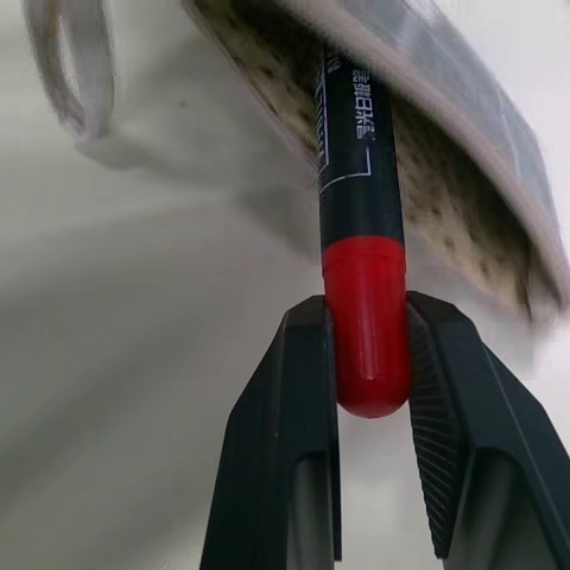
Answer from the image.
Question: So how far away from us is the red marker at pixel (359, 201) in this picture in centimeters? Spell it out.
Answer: Ten centimetres

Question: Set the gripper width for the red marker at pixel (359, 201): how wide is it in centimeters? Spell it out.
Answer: Two centimetres

